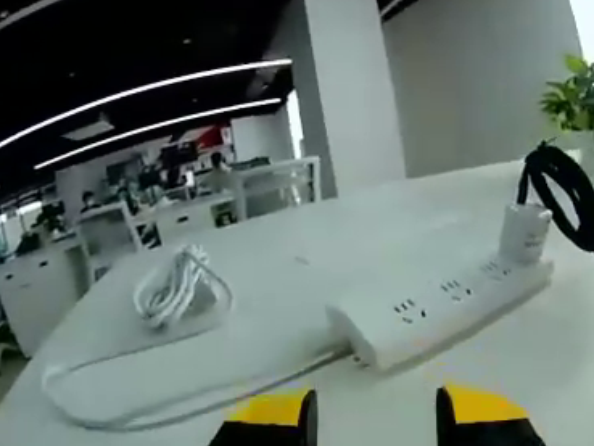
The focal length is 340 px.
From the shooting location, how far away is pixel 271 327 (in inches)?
12.57

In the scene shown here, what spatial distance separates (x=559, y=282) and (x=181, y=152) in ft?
17.47

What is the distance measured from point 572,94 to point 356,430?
3.324ft

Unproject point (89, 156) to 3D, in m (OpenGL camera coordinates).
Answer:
(-3.427, 1.053, -4.719)

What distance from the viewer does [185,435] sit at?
18.7 centimetres

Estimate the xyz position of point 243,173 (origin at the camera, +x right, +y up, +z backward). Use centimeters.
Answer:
(-25.6, 23.4, -159.6)

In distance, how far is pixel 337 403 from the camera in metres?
0.19

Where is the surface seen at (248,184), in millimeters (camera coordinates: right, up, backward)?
(-235, 183, -1622)

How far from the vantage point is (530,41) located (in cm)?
188.4

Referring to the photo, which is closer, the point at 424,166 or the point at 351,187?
the point at 351,187

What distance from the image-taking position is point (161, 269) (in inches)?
16.77

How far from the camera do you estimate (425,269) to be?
0.36 m

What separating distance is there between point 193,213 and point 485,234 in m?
2.13

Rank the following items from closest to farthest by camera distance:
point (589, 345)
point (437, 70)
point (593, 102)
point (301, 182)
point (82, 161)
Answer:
point (589, 345) → point (593, 102) → point (301, 182) → point (437, 70) → point (82, 161)

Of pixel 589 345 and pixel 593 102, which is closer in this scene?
pixel 589 345

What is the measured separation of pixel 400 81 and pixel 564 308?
381.7 centimetres

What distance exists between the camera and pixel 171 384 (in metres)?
0.25

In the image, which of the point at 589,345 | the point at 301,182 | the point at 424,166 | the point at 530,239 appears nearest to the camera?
the point at 589,345

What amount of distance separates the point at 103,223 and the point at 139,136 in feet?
11.06

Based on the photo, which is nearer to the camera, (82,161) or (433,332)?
(433,332)

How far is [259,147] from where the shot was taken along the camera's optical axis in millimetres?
5238

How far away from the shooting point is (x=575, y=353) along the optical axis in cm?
15.5

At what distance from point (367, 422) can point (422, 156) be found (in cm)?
366.6
